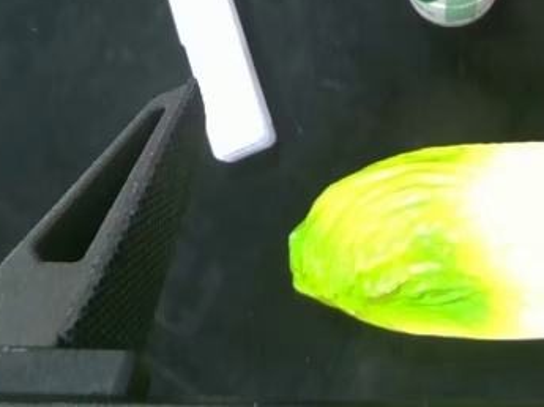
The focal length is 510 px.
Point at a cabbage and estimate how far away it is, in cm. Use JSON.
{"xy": [454, 243], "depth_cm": 21.1}
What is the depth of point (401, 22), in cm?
29.6
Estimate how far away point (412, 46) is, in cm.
29.2
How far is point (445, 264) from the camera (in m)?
0.210
